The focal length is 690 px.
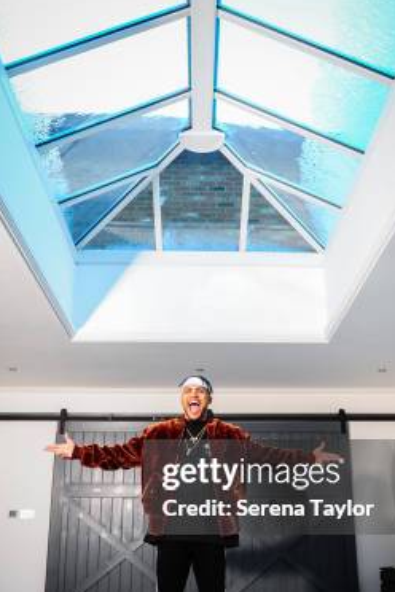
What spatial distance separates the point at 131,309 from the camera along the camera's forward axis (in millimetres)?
6296

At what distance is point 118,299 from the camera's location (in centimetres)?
633

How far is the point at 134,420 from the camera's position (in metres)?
7.65

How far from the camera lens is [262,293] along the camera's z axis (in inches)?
252

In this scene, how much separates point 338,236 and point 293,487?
3541 millimetres

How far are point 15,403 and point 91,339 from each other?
2.10 meters

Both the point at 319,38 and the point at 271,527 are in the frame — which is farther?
the point at 271,527

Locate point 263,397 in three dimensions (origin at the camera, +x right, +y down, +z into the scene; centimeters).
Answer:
(76, 117, 786)

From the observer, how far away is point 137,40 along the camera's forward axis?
14.4ft

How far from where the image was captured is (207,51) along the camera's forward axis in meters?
4.62

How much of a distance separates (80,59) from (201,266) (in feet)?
8.43

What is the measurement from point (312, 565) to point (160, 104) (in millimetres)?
4925

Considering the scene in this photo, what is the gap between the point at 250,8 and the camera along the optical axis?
13.8 feet

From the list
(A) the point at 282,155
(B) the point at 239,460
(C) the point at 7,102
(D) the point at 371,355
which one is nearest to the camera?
(B) the point at 239,460

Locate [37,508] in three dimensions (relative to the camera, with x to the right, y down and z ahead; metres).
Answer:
(-1.71, 2.27, 7.30)

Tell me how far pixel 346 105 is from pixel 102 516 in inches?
192

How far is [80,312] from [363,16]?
138 inches

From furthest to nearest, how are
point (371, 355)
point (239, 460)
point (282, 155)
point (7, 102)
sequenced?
point (371, 355) > point (282, 155) > point (7, 102) > point (239, 460)

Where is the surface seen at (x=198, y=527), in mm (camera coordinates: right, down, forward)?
(4, 1076, 3142)

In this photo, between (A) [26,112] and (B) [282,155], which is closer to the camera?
(A) [26,112]

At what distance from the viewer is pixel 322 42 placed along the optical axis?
166 inches

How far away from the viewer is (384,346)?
625 centimetres

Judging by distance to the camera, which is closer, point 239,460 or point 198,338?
point 239,460
